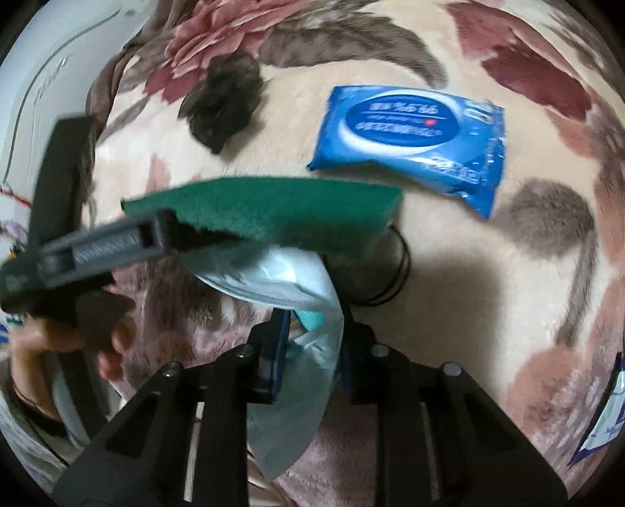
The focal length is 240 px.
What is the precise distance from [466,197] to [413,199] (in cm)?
3.3

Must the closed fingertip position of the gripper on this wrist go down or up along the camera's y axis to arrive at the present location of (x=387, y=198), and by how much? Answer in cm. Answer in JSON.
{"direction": "up", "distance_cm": 6.3}

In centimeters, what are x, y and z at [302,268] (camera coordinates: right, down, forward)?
(-0.3, 1.0, 11.4)

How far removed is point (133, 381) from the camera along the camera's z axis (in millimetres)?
190

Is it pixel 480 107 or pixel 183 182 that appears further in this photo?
pixel 183 182

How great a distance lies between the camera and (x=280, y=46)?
0.25m

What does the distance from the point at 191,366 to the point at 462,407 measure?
0.618 ft

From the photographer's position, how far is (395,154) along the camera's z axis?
0.11m

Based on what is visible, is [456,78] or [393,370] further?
[456,78]

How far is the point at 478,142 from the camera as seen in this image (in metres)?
0.09

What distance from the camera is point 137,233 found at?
0.08 m

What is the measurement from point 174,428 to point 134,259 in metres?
0.07

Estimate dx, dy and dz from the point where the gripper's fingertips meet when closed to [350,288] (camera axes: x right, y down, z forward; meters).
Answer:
(0.023, -0.013, 0.007)

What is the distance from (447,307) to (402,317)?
0.03 meters

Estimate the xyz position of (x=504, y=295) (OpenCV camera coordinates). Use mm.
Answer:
(103, 25, 94)

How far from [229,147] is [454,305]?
20.7 centimetres

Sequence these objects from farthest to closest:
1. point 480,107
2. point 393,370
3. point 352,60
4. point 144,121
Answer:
point 144,121 → point 352,60 → point 480,107 → point 393,370

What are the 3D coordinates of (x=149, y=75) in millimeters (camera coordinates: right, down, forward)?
(-434, -474, 419)

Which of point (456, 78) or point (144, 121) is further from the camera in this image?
point (144, 121)

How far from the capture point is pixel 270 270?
0.398ft

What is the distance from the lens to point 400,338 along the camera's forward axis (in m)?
0.12

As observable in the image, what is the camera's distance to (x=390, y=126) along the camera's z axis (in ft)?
0.38

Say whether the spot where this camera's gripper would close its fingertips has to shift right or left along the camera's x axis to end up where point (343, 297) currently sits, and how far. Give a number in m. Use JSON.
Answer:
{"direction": "right", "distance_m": 0.019}

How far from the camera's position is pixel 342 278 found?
0.14m

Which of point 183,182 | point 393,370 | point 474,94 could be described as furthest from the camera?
point 183,182

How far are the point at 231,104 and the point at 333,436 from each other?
0.24 meters

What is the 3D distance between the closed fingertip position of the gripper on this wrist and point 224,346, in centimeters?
7.8
